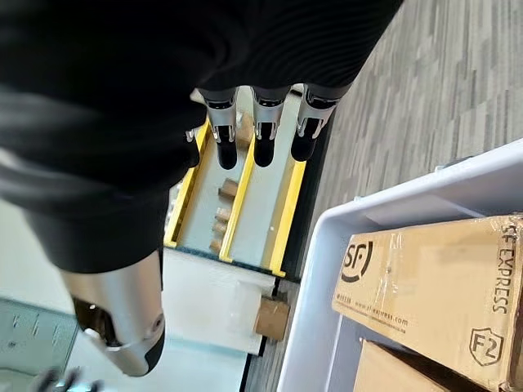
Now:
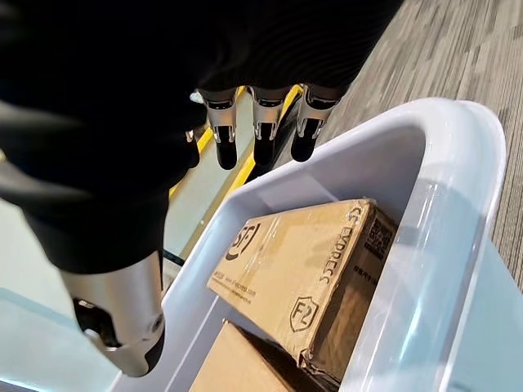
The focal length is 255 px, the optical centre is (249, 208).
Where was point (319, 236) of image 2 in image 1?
[469, 259]
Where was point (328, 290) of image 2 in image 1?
[510, 320]
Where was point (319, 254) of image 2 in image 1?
[479, 280]
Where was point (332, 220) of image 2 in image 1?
[481, 240]
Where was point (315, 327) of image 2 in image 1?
[508, 360]
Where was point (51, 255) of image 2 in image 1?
on the gripper
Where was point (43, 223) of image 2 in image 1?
on the gripper
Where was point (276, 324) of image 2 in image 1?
[455, 358]
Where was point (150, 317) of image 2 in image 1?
on the gripper
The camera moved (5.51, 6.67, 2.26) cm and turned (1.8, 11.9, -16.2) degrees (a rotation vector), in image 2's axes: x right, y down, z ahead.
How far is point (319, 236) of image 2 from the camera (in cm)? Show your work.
In image 1: (469, 259)
Lens distortion: small
Corrected for the turn = (469, 259) rotated by (-1.8, -11.9, 16.2) degrees = (372, 306)
Disparity in y = 306 − 236 = 70 px
Pixels from centre = 306 − 208 = 98 px
Depth = (focal length × move down − pixels from centre × move ahead) / disparity = (255 × 6.67 − 98 × 2.26) / 70 = (1700.85 − 221.48) / 70 = 1479.37 / 70 = 21.1 cm
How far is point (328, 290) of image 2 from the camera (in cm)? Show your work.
In image 1: (510, 320)
Lens distortion: small
Corrected for the turn = (510, 320) rotated by (-1.8, -11.9, 16.2) degrees = (389, 365)
Disparity in y = 365 − 290 = 75 px
Pixels from centre = 365 − 208 = 157 px
Depth = (focal length × move down − pixels from centre × move ahead) / disparity = (255 × 6.67 − 157 × 2.26) / 75 = (1700.85 − 354.82) / 75 = 1346.03 / 75 = 17.9 cm
